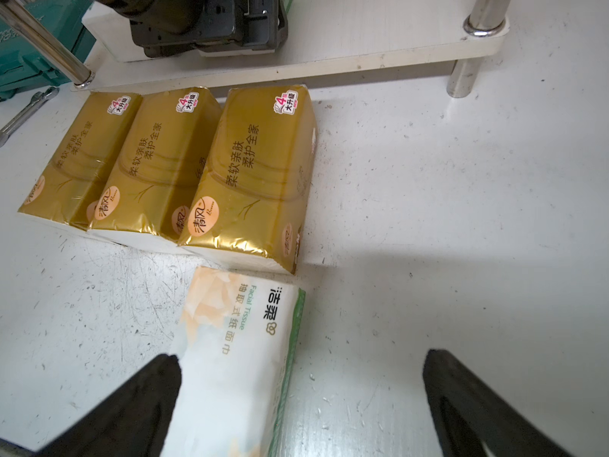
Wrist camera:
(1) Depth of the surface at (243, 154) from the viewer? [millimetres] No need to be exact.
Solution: 218
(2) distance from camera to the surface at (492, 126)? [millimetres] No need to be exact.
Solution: 263
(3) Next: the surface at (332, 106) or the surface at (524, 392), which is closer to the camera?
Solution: surface at (524, 392)
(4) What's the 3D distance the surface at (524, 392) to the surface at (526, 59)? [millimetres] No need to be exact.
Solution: 306
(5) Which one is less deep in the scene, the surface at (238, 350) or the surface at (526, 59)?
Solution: surface at (238, 350)
